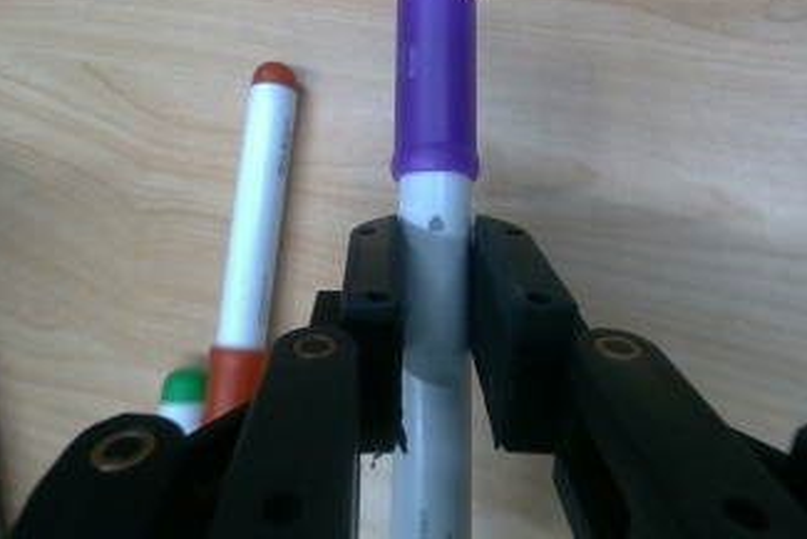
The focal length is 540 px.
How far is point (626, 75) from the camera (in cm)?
15.1
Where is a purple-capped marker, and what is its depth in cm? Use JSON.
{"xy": [433, 80], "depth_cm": 9.8}
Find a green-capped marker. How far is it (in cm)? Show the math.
Position in the image: (180, 391)
Edges: (162, 394), (201, 402)
Size in the image = √((201 - 162)² + (402 - 394)²) = 40 px
Real size ≈ 1.2 cm
Depth = focal length · real size / size in the image = 540 · 1.2 / 40 = 16.2 cm
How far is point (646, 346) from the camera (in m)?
0.07
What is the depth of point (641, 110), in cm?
14.8
